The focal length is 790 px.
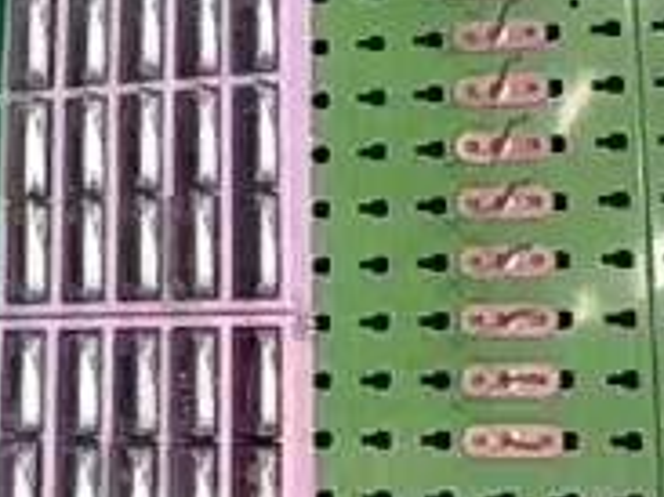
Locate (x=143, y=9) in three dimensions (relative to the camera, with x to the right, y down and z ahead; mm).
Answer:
(-139, -173, 576)

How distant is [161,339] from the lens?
0.526 metres

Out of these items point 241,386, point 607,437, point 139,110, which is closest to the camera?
point 241,386

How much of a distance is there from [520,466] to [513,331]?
0.362ft

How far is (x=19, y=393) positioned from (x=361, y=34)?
427mm

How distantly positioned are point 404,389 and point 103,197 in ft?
0.965

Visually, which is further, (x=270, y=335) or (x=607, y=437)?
(x=607, y=437)

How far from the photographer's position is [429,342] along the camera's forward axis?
0.668 m

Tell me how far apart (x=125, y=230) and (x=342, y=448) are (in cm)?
26.2

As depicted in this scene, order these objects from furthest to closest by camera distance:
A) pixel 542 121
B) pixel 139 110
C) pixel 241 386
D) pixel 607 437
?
pixel 542 121 → pixel 607 437 → pixel 139 110 → pixel 241 386

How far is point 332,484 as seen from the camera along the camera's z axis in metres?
0.651

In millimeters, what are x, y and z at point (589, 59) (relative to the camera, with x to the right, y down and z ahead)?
(216, -158, 704)

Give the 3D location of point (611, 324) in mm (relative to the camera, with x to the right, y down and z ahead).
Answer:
(228, 64, 665)

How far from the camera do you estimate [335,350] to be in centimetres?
67.2

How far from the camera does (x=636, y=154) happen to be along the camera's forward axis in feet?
2.251

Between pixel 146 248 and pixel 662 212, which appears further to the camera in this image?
pixel 662 212

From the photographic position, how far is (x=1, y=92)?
57.4 centimetres

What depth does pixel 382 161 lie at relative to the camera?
2.297 feet

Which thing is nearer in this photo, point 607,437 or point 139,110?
point 139,110

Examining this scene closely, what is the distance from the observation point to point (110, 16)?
57.5 centimetres

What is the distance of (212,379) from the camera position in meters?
0.516

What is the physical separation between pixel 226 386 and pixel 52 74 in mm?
265

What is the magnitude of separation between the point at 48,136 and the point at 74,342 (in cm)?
15.4
